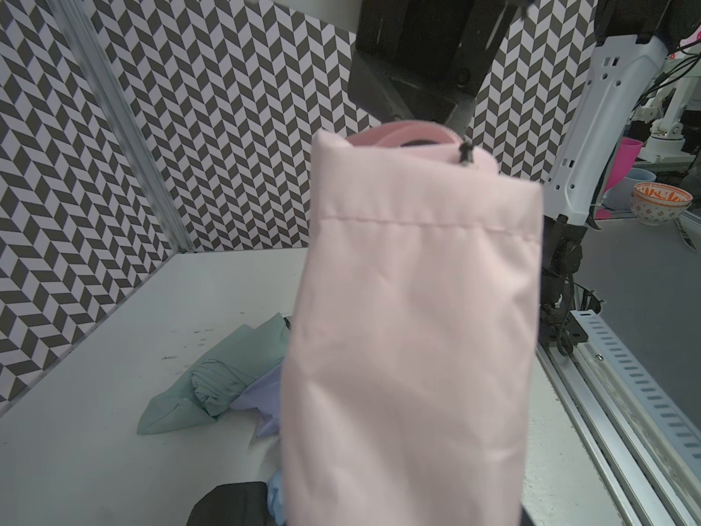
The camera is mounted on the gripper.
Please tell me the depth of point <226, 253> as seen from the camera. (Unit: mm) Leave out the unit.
656
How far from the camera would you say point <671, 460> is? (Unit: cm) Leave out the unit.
24.5
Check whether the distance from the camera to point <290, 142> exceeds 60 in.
No
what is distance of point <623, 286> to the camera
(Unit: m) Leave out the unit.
0.437
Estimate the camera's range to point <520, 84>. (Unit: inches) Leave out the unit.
22.8
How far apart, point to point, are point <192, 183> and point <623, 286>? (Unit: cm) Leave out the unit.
87.2
